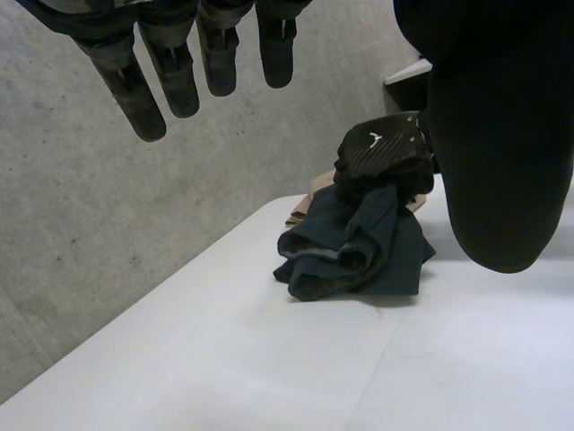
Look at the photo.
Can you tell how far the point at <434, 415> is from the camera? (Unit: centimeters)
Around 28 cm.

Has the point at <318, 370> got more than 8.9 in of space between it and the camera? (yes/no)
yes

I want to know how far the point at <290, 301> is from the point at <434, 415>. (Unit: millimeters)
approx 255 mm

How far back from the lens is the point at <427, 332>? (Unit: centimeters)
Approximately 36 cm.

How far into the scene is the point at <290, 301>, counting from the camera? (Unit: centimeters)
Around 50 cm.

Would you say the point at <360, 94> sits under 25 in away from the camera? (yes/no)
no

